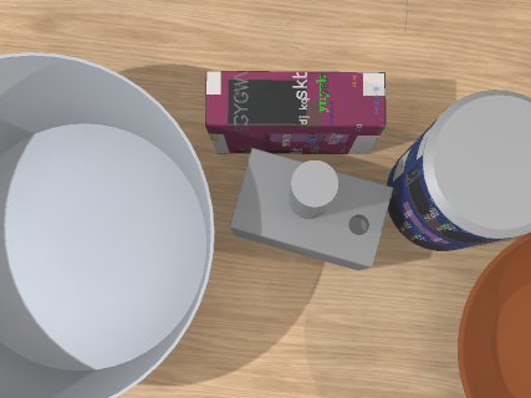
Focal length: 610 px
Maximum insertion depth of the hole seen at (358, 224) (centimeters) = 1
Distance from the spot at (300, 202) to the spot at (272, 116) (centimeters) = 7
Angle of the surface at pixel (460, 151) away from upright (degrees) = 90
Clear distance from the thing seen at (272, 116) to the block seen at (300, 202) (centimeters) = 1
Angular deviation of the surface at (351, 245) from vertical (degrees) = 90
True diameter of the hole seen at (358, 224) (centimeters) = 1
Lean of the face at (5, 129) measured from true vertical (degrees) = 9
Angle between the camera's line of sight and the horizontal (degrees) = 82
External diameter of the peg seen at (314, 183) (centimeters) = 2
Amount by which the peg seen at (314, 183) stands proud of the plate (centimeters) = 5
